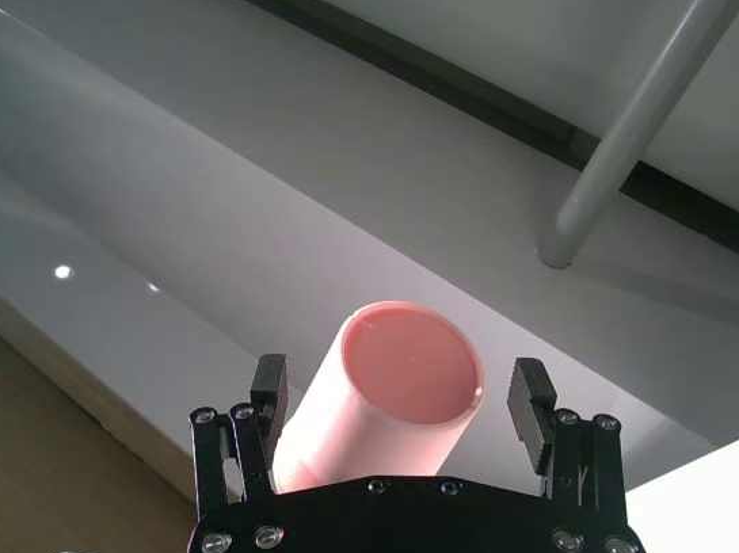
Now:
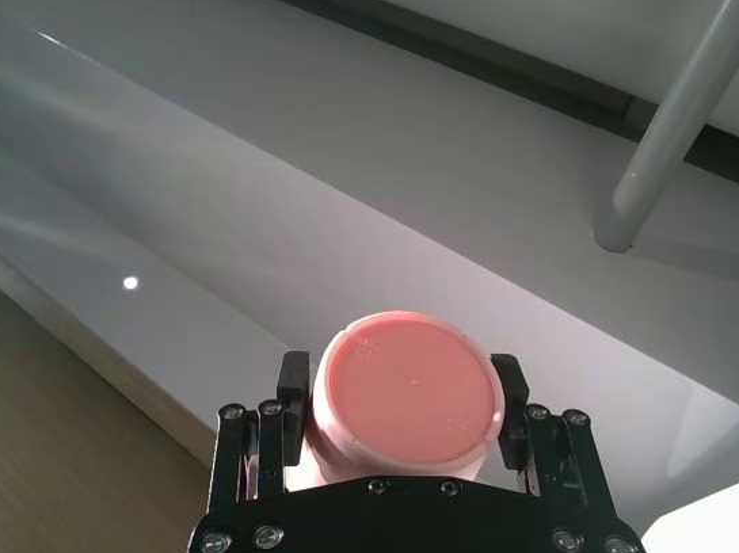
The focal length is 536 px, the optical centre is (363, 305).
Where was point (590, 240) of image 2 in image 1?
[534, 256]
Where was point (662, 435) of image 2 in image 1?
hidden
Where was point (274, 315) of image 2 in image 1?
[224, 312]
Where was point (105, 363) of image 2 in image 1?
[41, 354]
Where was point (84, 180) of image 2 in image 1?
[28, 163]
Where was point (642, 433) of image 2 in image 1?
hidden
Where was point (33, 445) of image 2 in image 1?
out of view
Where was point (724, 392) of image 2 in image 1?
[645, 398]
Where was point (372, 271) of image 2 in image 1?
[329, 274]
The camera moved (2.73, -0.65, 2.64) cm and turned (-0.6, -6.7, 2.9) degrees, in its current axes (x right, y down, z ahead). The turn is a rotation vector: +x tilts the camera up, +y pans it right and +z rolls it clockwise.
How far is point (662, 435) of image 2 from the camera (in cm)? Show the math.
In image 1: hidden, so can't triangulate
Depth ≈ 63.0 cm
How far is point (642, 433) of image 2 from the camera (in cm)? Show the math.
In image 1: hidden, so can't triangulate
Depth ≈ 65.0 cm
